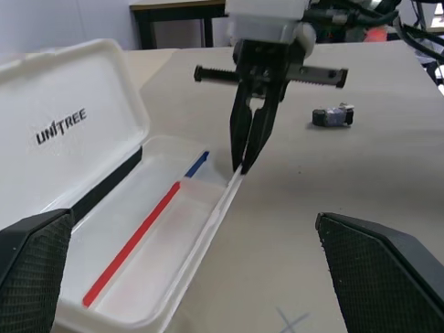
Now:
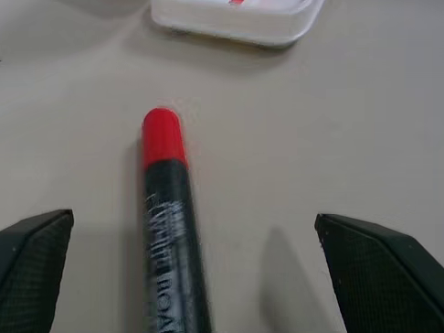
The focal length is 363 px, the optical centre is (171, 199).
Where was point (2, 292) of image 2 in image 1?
on the gripper
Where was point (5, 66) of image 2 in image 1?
out of view
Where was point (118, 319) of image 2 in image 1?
out of view
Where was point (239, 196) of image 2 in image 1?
out of view
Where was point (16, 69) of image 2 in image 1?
out of view
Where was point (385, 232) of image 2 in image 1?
on the gripper
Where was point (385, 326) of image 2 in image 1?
on the gripper
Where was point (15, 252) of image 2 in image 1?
on the gripper
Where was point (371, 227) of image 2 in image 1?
on the gripper
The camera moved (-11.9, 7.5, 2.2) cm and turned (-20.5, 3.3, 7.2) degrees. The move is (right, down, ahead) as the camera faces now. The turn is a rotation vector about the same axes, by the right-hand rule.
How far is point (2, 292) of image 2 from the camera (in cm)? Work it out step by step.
Same point in image 1: it moves with the camera, so can't triangulate
Estimated depth ~ 6.2 cm
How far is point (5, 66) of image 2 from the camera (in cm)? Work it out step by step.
Same point in image 1: out of view, so can't triangulate
Estimated depth ~ 19.9 cm
